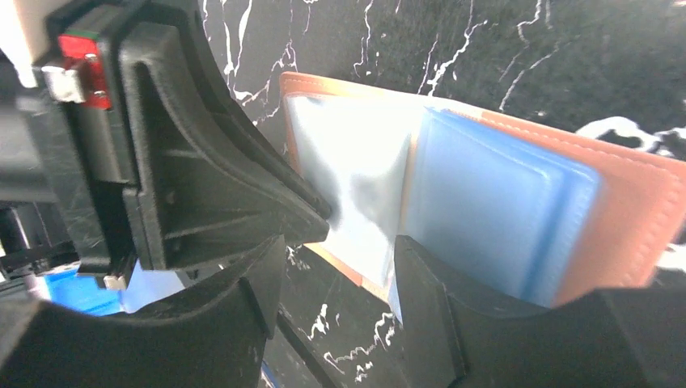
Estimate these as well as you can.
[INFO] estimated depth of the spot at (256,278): 10.0 cm
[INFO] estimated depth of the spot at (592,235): 10.6 cm
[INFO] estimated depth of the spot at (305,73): 18.3 cm
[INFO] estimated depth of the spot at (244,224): 16.2 cm
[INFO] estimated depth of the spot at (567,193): 10.5 cm
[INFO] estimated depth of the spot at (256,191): 14.9 cm
